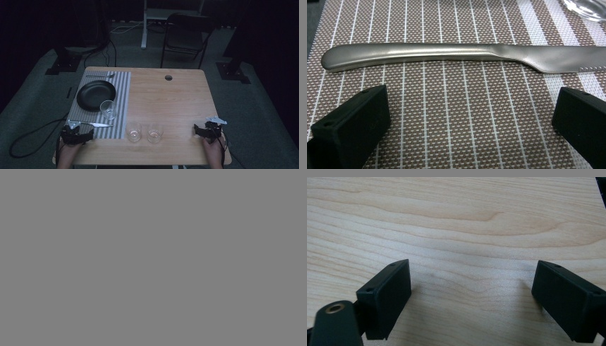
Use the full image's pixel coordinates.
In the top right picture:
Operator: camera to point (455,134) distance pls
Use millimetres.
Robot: It's 93 millimetres away.
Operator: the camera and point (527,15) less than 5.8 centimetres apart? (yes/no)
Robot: No.
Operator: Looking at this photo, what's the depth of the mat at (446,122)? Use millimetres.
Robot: Close to 96 millimetres.
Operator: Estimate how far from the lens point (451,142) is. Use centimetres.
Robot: It's about 9.1 centimetres away.
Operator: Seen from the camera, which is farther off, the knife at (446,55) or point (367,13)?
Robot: Point (367,13) is more distant.
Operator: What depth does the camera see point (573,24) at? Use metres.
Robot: I'd say 0.128 metres.
